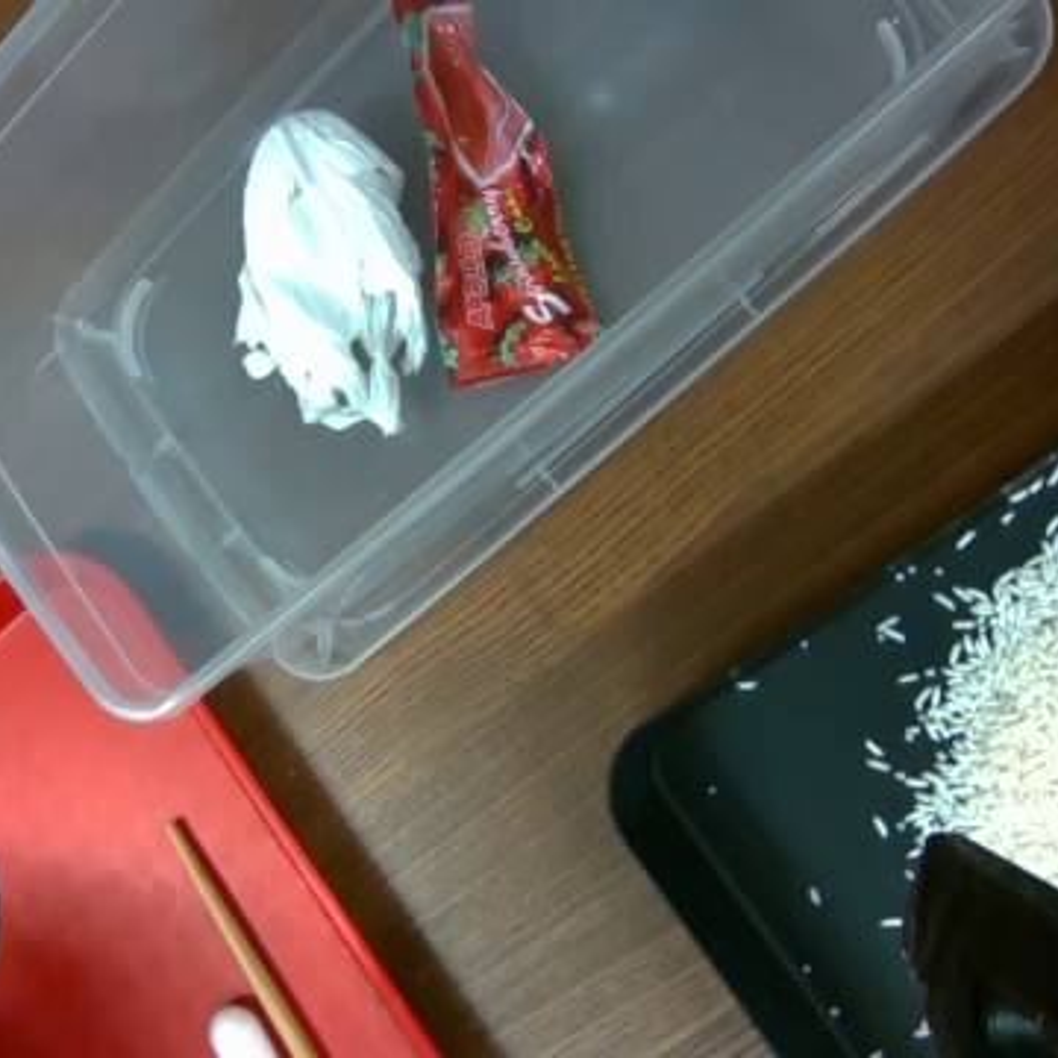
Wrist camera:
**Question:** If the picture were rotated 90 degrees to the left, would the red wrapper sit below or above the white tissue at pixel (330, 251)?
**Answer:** above

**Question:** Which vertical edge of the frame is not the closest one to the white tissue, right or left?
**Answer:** right

